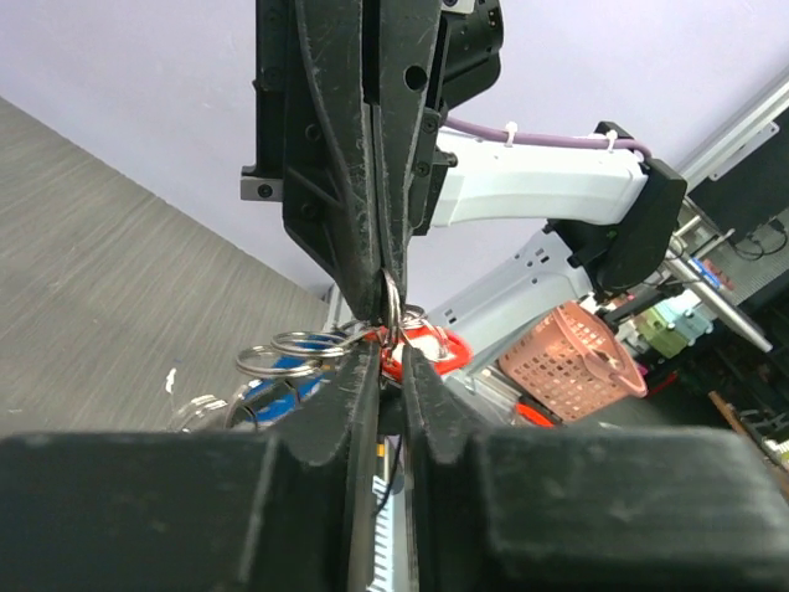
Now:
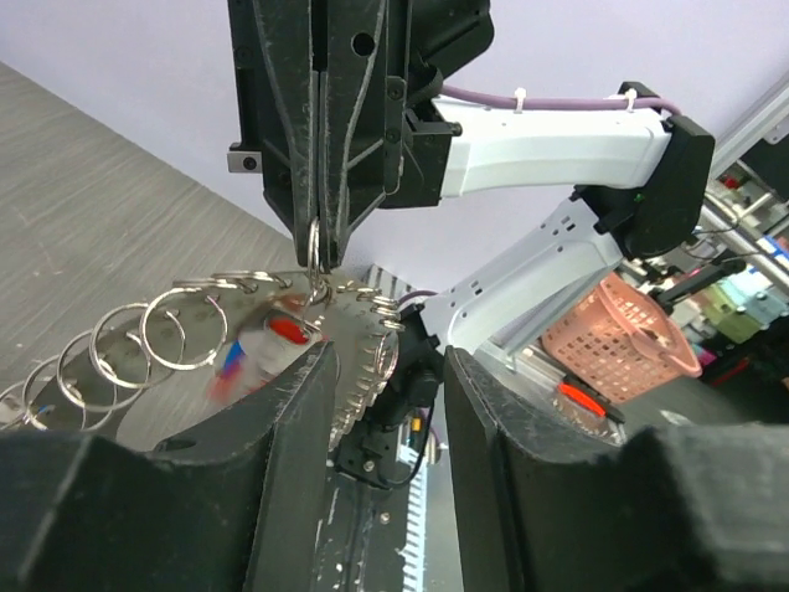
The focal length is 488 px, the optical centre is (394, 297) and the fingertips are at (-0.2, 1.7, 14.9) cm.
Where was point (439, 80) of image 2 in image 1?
[445, 110]
